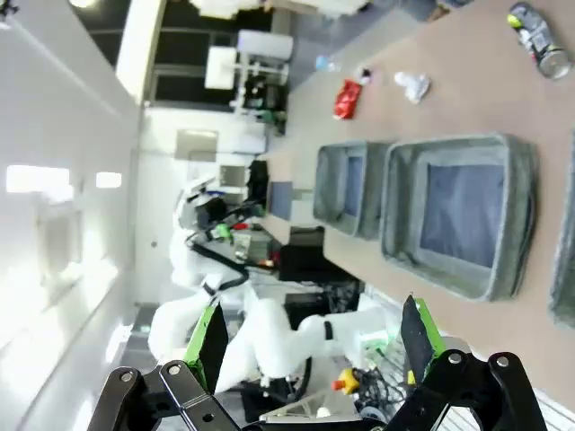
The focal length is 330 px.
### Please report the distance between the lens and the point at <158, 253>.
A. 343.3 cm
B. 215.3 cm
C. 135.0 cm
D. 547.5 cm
D. 547.5 cm

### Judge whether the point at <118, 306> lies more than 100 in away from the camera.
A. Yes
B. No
A. Yes

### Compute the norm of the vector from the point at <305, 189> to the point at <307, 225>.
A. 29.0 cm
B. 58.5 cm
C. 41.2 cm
A. 29.0 cm

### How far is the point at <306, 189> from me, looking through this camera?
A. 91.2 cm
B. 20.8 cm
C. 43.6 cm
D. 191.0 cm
D. 191.0 cm

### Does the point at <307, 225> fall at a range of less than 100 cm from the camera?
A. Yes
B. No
B. No

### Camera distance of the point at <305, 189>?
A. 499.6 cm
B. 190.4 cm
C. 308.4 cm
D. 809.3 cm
B. 190.4 cm

